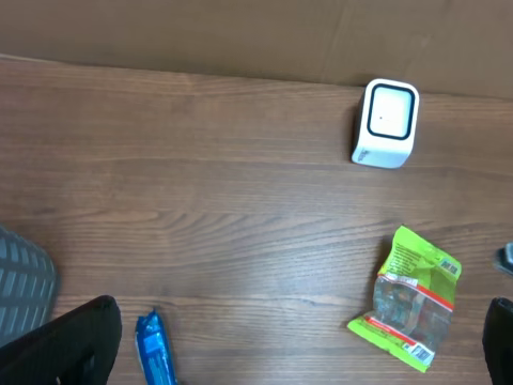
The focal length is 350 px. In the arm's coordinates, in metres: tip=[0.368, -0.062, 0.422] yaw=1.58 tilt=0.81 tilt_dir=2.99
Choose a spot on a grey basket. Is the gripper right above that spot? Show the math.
Grey basket: at (5, 273)
Where the gripper would land: (247, 316)
Gap right in the image ≈ -0.240 m
Gap up in the image ≈ 0.036 m
Image right, in the arm's axes = (cos(yaw), sin(yaw)) = (cos(1.58), sin(1.58)) = (-0.009, 1.000)
Image up, in the arm's axes = (-sin(yaw), cos(yaw)) = (-1.000, -0.009)
Move = gap right · image right + gap up · image up = -0.240 · (-0.009, 1.000) + 0.036 · (-1.000, -0.009) = (-0.034, -0.240) m
New position = tip + move = (0.368, -0.062) + (-0.034, -0.240) = (0.334, -0.302) m
Length of the move = √((-0.034)² + (-0.240)²) = 0.242 m
Lined up (within 0.02 m)? 0.242 ≥ 0.02, so no
